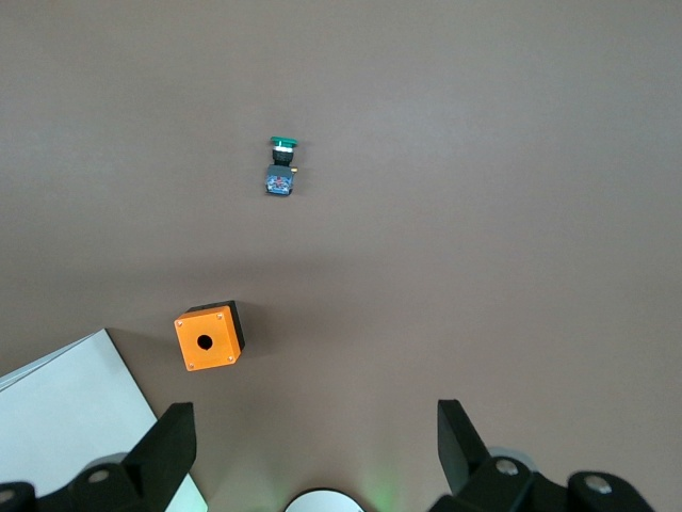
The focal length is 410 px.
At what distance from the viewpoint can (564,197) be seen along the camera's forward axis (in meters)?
0.60

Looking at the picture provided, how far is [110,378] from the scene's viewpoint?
60.0 centimetres

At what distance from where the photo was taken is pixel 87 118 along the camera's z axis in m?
0.59

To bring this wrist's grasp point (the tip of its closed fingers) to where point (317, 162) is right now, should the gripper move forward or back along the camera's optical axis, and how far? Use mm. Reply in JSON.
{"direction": "forward", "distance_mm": 433}

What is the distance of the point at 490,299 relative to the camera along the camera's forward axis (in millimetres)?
633

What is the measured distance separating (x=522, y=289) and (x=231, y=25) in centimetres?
56.8

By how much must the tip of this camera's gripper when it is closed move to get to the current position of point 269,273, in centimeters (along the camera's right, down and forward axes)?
(-10.2, -3.6, 46.3)

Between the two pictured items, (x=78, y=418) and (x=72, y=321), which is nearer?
(x=78, y=418)

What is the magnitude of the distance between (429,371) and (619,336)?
0.30 metres

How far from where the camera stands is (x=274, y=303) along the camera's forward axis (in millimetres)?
635

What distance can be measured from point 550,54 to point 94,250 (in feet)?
2.36

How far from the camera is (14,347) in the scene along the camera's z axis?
647 mm

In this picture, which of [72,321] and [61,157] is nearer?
[61,157]

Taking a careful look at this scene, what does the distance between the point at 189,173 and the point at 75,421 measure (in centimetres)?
35.6

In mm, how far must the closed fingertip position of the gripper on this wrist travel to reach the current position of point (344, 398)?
527

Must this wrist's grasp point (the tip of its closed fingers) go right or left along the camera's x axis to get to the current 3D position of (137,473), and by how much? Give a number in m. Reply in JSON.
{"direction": "left", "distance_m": 0.046}

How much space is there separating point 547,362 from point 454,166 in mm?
343

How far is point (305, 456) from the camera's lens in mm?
683

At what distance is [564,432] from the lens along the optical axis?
26.53 inches

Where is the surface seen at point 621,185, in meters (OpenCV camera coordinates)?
(0.408, -0.107, 0.600)

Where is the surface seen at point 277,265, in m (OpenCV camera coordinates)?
(-0.100, 0.011, 0.624)

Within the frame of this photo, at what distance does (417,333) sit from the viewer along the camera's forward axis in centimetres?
64.3

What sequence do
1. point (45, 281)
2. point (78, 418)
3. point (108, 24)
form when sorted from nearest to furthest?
point (78, 418) → point (108, 24) → point (45, 281)

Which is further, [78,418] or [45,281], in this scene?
[45,281]

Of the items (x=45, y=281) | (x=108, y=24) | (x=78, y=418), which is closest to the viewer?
(x=78, y=418)

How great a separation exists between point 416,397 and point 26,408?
1.695ft

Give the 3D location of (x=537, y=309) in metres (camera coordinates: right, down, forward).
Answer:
(0.300, 0.081, 0.635)
